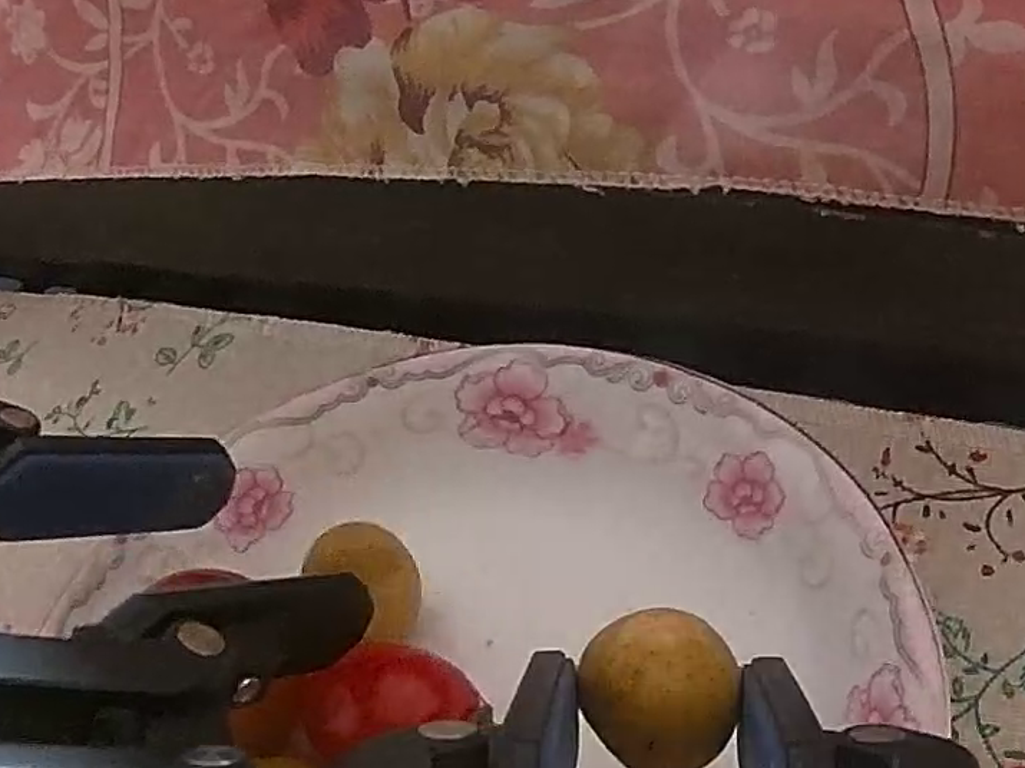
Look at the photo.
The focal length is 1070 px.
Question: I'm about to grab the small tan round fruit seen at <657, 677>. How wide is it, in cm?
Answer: 2.2cm.

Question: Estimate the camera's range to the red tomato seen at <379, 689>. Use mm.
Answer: 182mm.

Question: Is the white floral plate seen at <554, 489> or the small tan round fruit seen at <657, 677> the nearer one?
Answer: The small tan round fruit.

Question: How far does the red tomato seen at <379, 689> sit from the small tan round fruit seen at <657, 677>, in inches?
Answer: 2.8in.

